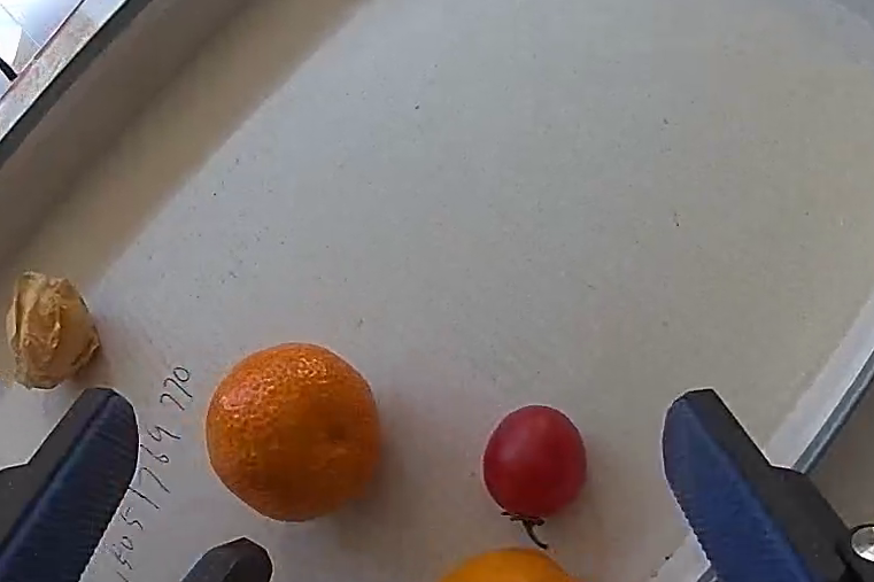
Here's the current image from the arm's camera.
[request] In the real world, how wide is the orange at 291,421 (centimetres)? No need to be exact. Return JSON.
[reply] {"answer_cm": 4}
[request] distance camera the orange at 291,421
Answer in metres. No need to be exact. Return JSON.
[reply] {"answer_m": 0.14}
